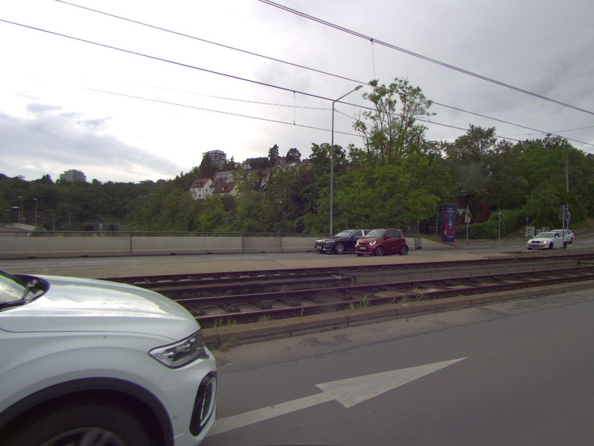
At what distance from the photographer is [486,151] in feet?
206

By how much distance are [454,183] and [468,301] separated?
181 ft

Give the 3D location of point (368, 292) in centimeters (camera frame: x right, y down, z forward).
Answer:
(157, 146, 796)

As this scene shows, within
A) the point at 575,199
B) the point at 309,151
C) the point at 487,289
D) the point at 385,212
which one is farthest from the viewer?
the point at 575,199

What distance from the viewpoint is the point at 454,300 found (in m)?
6.78

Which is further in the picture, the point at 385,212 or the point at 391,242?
the point at 385,212

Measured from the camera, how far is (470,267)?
12.5 m

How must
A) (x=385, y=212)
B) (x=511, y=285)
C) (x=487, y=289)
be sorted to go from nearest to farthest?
1. (x=511, y=285)
2. (x=487, y=289)
3. (x=385, y=212)

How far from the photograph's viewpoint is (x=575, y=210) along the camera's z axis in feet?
197

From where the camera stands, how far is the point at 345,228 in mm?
32957

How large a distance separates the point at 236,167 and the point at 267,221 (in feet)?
50.7

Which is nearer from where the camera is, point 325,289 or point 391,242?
point 325,289

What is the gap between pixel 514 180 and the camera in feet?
201

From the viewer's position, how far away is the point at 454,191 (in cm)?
6391

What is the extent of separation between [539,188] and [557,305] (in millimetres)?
53758

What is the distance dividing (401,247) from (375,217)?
11208mm

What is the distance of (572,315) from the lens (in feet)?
20.4

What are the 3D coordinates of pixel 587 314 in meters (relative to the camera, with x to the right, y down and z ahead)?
(5.01, 1.52, 6.24)

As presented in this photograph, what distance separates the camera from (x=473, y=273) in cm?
1124

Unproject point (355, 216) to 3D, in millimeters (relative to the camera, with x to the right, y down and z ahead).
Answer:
(5446, -586, 33991)

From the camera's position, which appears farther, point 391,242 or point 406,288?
point 391,242

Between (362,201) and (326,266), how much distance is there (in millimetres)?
22033

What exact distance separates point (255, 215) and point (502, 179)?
134ft
